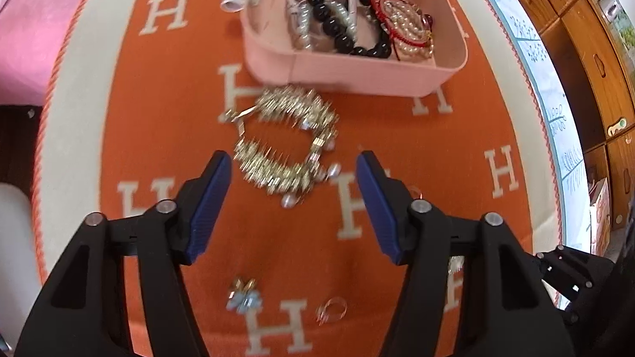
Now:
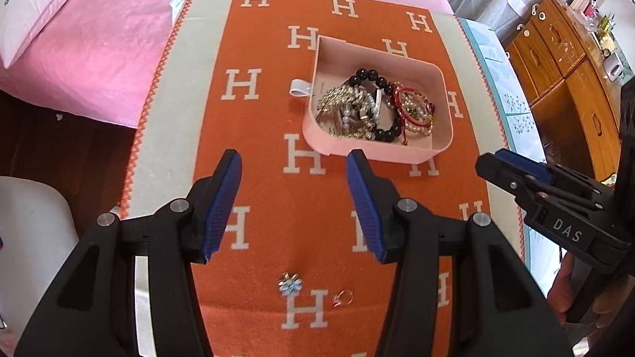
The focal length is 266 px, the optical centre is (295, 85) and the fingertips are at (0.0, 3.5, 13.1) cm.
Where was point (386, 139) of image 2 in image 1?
[371, 60]
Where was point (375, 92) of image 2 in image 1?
[346, 0]
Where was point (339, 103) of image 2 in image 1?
[294, 13]
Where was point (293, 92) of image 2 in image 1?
[227, 5]
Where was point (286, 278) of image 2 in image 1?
[238, 287]
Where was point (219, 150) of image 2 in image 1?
[134, 101]
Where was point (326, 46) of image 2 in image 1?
out of view
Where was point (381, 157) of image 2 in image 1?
[368, 87]
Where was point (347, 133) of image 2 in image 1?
[309, 50]
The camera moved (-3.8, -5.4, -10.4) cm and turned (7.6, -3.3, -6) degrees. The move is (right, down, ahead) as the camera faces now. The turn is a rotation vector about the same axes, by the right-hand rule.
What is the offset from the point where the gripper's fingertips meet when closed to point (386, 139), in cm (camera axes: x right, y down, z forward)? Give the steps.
In image 1: (371, 60)
Lens distortion: too large to triangulate
Depth by eye ≈ 32.5 cm
Right of the camera ≈ 11.9 cm
Down from the camera ≈ 7.0 cm
Offset = (right, down, depth) - fingertips = (11.9, 7.0, 32.5) - (0.0, 3.5, 13.1) = (11.9, 3.5, 19.4) cm
Between the fingers? no
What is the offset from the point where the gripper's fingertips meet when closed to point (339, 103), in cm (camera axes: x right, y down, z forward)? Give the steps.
In image 1: (294, 13)
Lens distortion: small
Without the rotation = (294, 13) rotated by (-7.6, 3.3, 6) degrees = (315, 51)
Parallax in y = 51 - 103 = -52 px
Pixels from centre = 51 - 85 = -34 px
Depth = (focal length · move down - pixels from centre · move ahead) / parallax = (266 · (-5.4) - (-34) · (-10.4)) / (-52) = (-1436.4 - 353.6) / (-52) = -1790 / (-52) = 34.4 cm
Right of the camera = (x - centre x) · depth / focal length = (339 - 295) · 34.4 / 266 = 5.7 cm
Down from the camera = (y - centre y) · depth / focal length = (103 - 85) · 34.4 / 266 = 2.3 cm
Offset = (right, down, depth) - fingertips = (5.7, 2.3, 34.4) - (0.0, 3.5, 13.1) = (5.7, -1.2, 21.3) cm
Between the fingers? no
